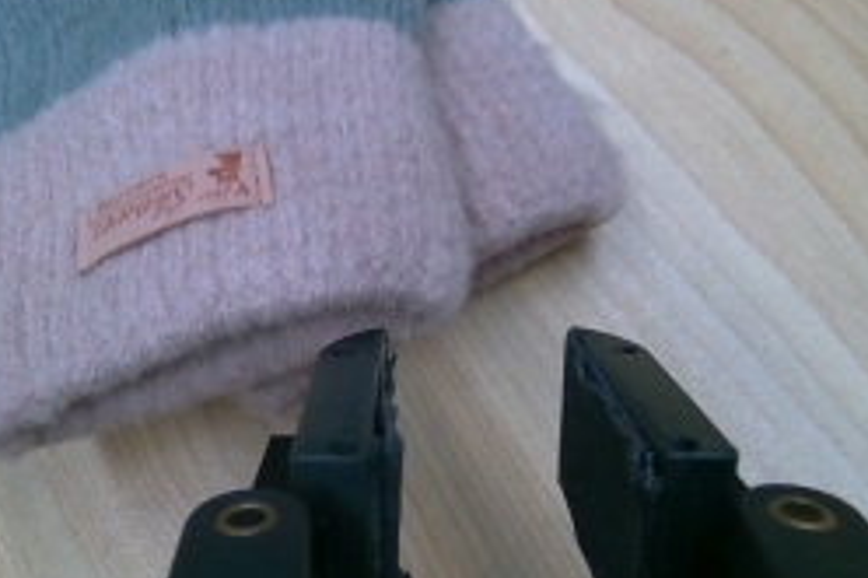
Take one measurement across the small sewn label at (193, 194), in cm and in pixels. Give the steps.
True size ≈ 3.1 cm
Endpoints: (78, 237), (269, 167)
Apparent size = √((269 − 78)² + (237 − 167)²) = 203 px
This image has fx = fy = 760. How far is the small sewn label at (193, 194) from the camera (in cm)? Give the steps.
Depth = focal length × true size / apparent size = 760 × 3.1 / 203 = 11.6 cm
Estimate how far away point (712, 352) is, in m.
0.14
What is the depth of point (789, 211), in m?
0.15
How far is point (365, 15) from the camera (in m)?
0.13
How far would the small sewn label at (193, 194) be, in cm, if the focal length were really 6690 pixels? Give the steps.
Depth = focal length × true size / apparent size = 6690 × 3.1 / 203 = 102.2 cm
